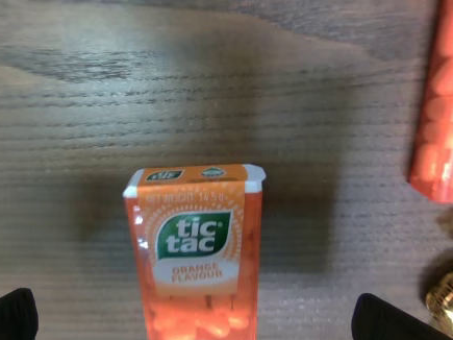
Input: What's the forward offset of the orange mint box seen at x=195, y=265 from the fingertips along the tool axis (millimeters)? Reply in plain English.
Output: The axial distance from the jaws to the orange mint box seen at x=195, y=265 is 8 mm.
